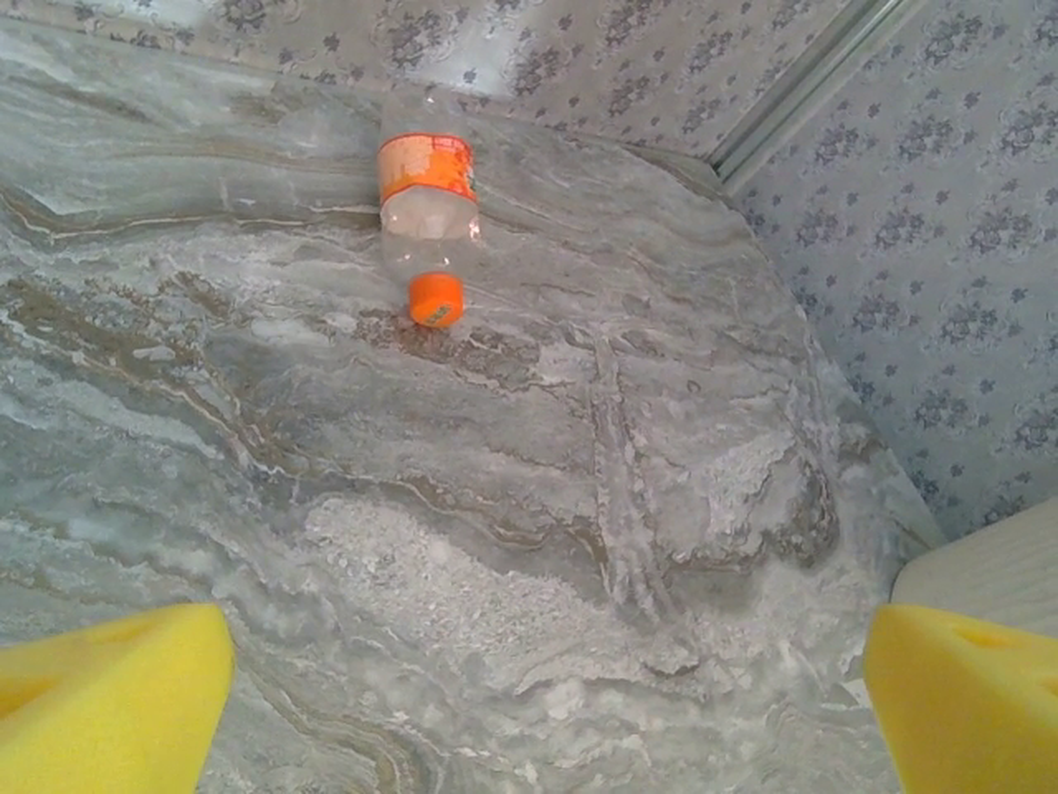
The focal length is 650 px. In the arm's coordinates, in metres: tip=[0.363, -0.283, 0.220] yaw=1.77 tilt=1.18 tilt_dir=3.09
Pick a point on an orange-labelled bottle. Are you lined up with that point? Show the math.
Orange-labelled bottle: pixel (428, 207)
Going straight down, the gripper lands at: (254, 793)
Error right in the picture ~ 0.010 m
Error up in the picture ~ 0.283 m
Picture right, in the arm's axes = (cos(yaw), sin(yaw)) = (cos(1.77), sin(1.77)) = (-0.198, 0.980)
Picture up, in the arm's axes = (-sin(yaw), cos(yaw)) = (-0.980, -0.198)
Move = error right * picture right + error up * picture up = 0.010 * (-0.198, 0.980) + 0.283 * (-0.980, -0.198) = (-0.279, -0.046) m
Goal = tip + move = (0.363, -0.283) + (-0.279, -0.046) = (0.084, -0.329) m
Distance to move = sqrt((-0.279)**2 + (-0.046)**2) = 0.283 m
Lined up (within 0.02 m)? 0.283 >= 0.02, so no
